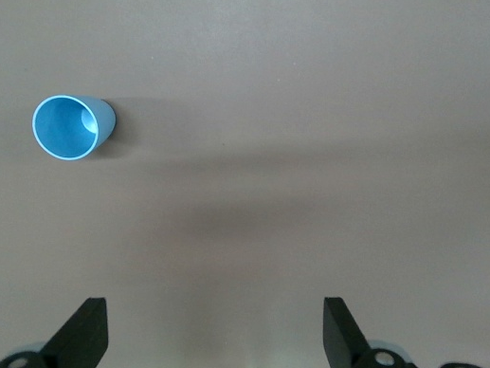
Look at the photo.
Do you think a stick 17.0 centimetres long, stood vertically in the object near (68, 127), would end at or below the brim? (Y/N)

N.

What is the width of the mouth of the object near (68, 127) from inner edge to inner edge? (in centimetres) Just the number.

7.1

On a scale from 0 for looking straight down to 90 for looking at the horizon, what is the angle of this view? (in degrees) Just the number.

18

